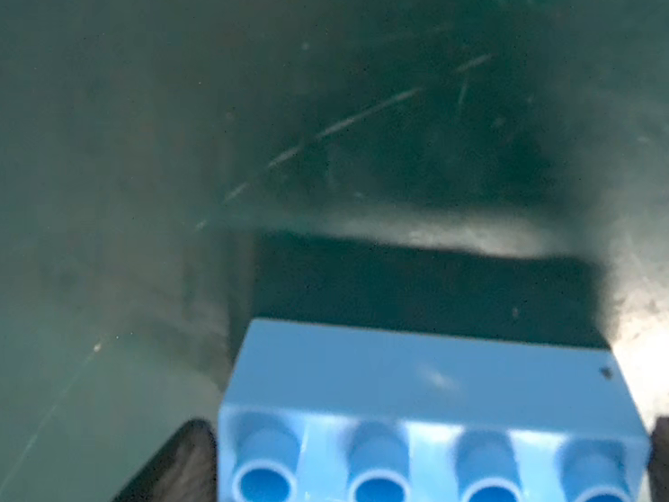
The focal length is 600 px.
The depth of point (604, 210) is 91 mm.
From where the picture was taken, point (502, 485) is about 86 mm away.
From the viewpoint of this photo, point (161, 189) is 100 mm away.
